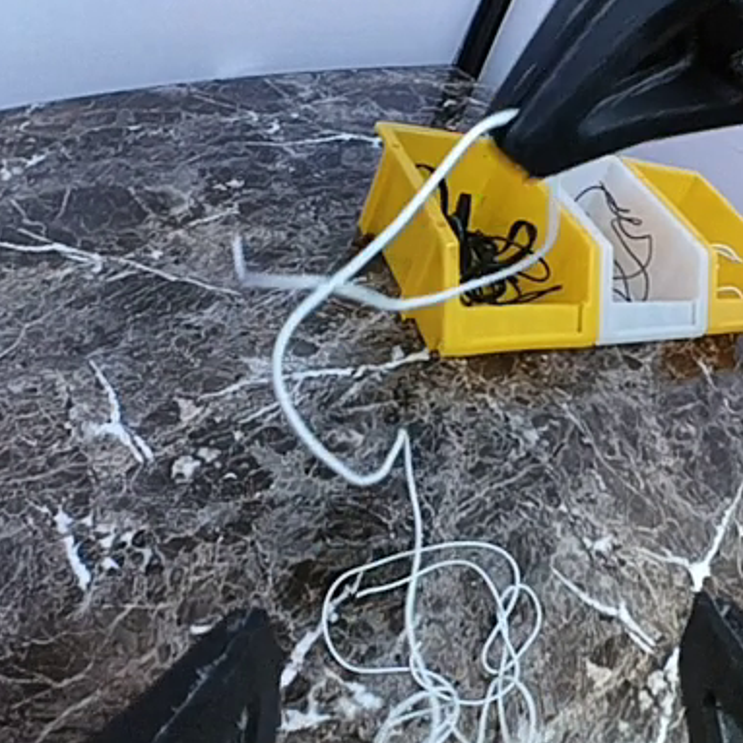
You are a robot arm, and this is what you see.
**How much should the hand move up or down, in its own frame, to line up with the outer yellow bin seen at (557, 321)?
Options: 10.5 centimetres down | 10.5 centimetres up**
10.5 centimetres down

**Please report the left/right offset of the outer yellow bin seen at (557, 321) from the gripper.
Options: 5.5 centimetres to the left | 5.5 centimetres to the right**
5.5 centimetres to the right

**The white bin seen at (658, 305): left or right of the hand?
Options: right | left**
right

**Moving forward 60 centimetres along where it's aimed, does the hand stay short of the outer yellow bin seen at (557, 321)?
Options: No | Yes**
No

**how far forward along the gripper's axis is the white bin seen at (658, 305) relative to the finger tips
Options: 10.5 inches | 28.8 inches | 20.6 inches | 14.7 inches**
14.7 inches

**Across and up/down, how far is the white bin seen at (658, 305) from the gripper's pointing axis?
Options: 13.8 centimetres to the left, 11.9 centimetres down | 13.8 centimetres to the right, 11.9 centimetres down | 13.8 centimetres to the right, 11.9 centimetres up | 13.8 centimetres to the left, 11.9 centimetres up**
13.8 centimetres to the right, 11.9 centimetres down

